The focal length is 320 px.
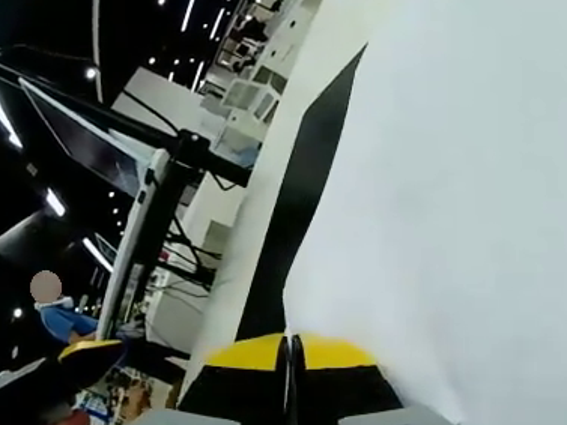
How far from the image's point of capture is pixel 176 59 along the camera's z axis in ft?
15.485

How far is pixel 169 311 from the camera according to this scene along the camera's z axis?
1.528 meters

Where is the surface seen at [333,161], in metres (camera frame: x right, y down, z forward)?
(0.033, -0.033, 0.205)

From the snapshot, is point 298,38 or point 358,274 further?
point 298,38

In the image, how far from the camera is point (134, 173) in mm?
433

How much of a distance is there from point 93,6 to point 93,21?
0.225 meters

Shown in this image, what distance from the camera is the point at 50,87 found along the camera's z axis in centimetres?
32.7

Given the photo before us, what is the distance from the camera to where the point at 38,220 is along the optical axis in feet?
4.301

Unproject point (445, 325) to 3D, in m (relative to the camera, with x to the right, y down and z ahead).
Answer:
(0.043, 0.030, 0.072)

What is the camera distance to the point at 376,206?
0.131 meters

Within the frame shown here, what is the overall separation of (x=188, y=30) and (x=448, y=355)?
5748 mm

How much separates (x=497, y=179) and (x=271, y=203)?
0.813 feet

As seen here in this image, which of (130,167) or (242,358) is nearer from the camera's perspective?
(242,358)

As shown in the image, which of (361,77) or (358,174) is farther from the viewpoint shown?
(361,77)

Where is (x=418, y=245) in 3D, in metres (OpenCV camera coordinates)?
(0.044, 0.011, 0.097)

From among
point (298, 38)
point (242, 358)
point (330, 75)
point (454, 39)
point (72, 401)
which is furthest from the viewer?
point (298, 38)

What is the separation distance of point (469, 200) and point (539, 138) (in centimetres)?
2.8

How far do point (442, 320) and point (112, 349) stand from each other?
18.9 centimetres

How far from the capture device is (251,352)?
0.306ft

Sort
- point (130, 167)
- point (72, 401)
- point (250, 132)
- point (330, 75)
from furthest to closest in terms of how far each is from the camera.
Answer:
point (250, 132) → point (130, 167) → point (330, 75) → point (72, 401)

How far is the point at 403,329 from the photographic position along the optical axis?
87 millimetres

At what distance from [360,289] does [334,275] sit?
23 mm

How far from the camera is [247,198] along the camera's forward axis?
1.445 feet
